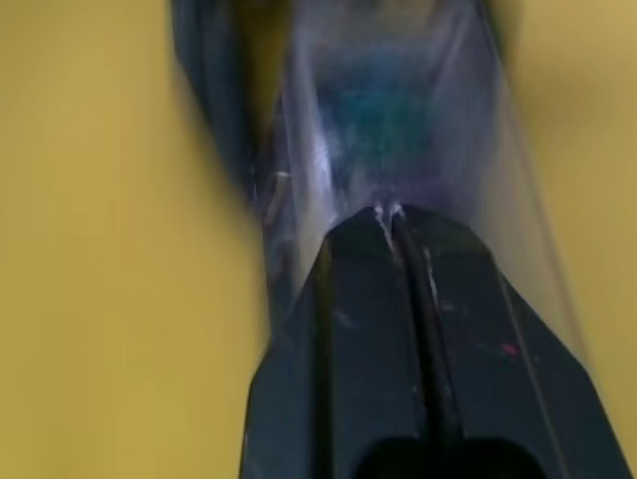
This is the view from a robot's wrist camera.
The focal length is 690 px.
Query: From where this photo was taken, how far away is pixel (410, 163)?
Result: Pixel (410, 163) appears at a camera distance of 11.9 cm.
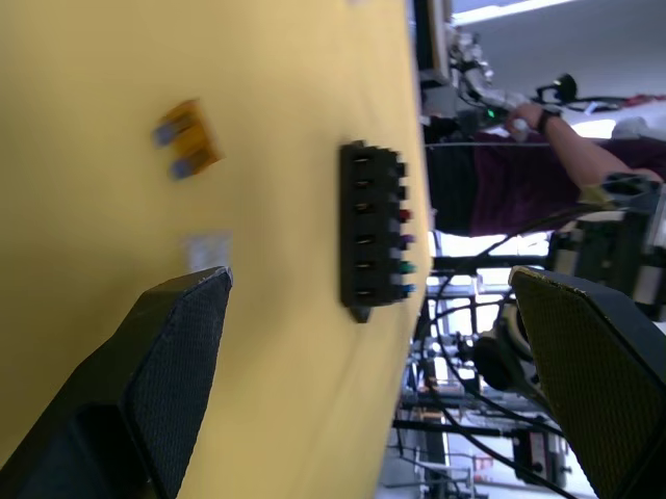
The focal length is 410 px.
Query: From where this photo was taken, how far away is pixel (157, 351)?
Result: Pixel (157, 351) appears at a camera distance of 6.2 cm.
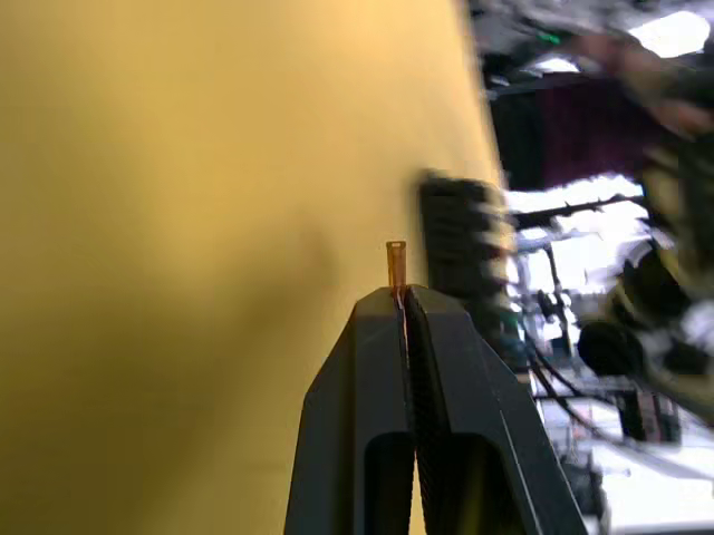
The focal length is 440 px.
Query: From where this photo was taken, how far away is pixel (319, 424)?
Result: Pixel (319, 424) appears at a camera distance of 6.1 cm.
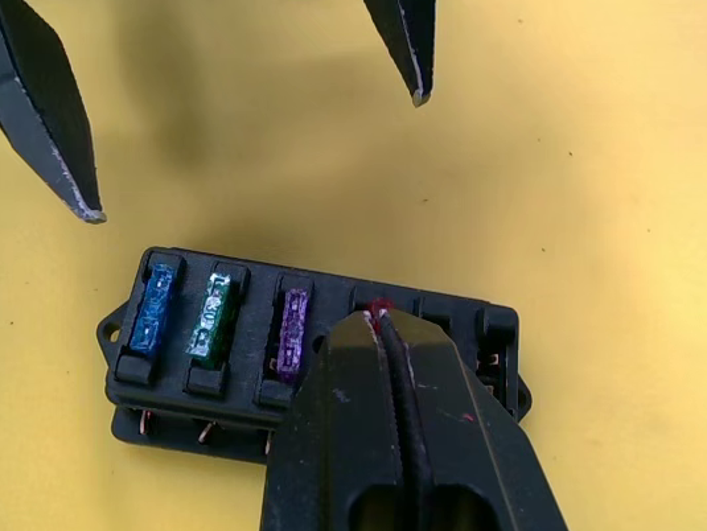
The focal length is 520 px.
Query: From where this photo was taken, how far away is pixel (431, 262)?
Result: Pixel (431, 262) appears at a camera distance of 15.2 cm.
